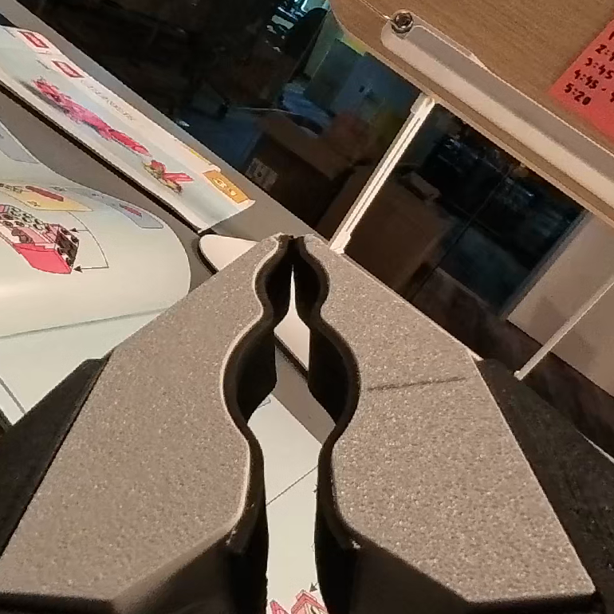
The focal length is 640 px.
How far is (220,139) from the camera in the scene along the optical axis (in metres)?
3.516

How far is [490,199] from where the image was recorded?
421.7cm

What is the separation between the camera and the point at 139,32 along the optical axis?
4057 millimetres

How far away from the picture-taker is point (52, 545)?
7.0 cm

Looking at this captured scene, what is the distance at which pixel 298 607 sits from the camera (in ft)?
0.663

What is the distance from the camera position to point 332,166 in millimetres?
2918
